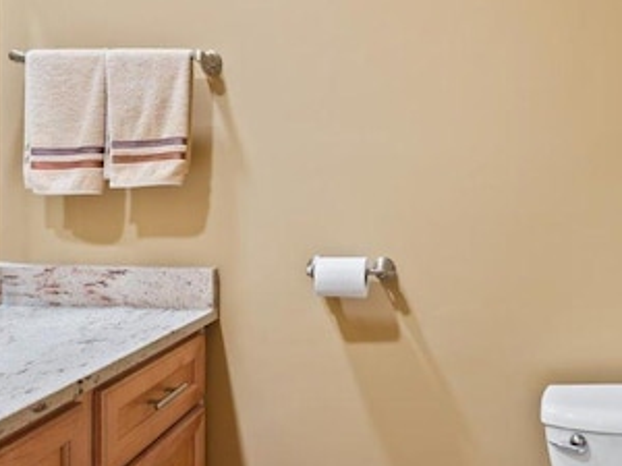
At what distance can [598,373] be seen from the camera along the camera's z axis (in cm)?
142

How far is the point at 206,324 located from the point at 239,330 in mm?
93

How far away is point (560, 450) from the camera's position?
1.31 m

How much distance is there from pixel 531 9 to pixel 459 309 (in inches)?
30.8

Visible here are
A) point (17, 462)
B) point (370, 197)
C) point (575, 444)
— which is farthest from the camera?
point (370, 197)

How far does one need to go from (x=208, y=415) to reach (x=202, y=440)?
61mm

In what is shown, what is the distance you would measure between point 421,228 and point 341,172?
0.82ft

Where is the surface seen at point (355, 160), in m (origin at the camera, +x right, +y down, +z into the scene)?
(0.12, -0.19, 1.51)

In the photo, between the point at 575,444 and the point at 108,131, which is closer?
the point at 575,444

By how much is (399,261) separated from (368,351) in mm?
239

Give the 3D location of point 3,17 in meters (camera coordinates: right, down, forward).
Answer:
(-0.78, -0.57, 1.68)

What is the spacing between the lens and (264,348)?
1617 mm

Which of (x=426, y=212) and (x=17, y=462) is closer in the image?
(x=17, y=462)

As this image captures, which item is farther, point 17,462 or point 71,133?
point 71,133

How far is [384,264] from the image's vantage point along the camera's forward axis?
1.47 m

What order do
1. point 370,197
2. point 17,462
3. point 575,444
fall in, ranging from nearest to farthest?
point 17,462 < point 575,444 < point 370,197

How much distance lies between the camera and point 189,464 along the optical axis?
1.56 meters

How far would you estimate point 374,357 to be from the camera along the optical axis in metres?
1.56

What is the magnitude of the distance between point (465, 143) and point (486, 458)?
0.79m

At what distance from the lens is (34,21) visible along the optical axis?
1.67 m

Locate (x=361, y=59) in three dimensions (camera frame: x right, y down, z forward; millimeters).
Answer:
(129, -442, 1475)

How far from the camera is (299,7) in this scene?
1495 mm

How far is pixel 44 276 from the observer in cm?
171
